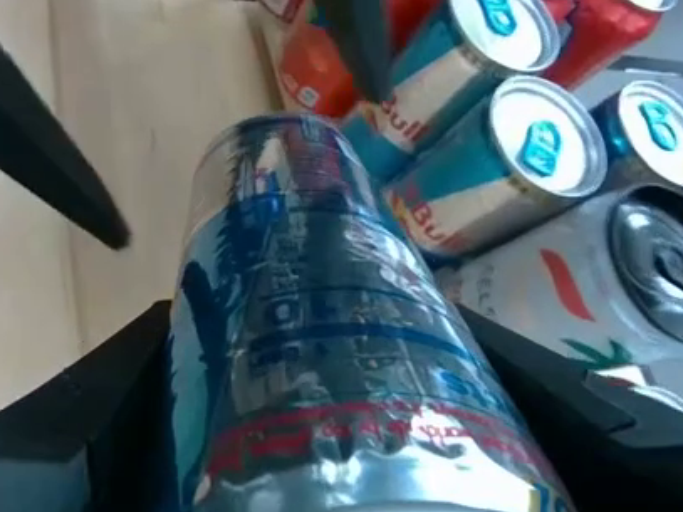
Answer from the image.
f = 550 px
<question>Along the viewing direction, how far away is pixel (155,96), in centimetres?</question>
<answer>34.8 centimetres</answer>
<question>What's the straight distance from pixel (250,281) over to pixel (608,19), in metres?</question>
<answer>0.304 metres</answer>
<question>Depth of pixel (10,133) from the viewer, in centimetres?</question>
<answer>9.9 centimetres</answer>
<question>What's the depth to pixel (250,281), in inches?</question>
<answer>3.0 inches</answer>
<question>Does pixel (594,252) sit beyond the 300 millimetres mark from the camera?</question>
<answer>No</answer>
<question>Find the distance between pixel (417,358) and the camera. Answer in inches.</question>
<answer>2.6 inches</answer>
